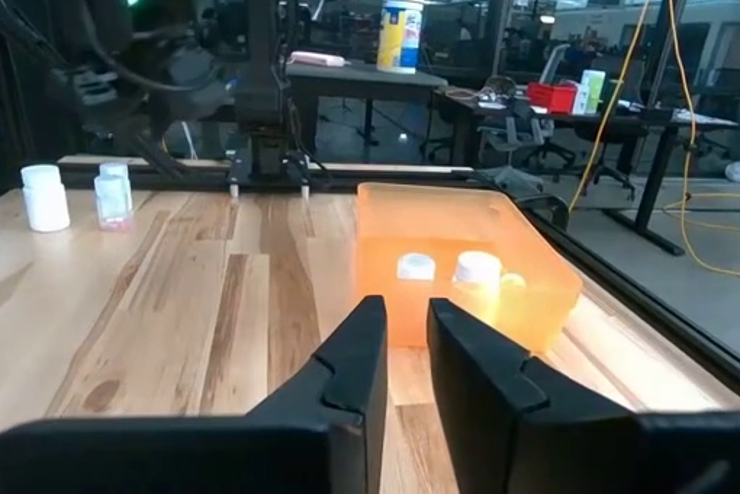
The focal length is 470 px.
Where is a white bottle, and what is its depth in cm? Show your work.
Location: (45, 193)
Edges: (39, 164), (50, 231)
Size in the image = √((50 − 39)² + (231 − 164)²) = 68 px
True size ≈ 7.8 cm
Distance from the camera = focal length × true size / size in the image = 470 × 7.8 / 68 = 53.9 cm
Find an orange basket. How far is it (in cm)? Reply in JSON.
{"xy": [422, 224], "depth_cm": 61.7}
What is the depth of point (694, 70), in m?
3.781
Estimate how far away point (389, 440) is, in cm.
30.2
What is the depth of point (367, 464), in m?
0.065
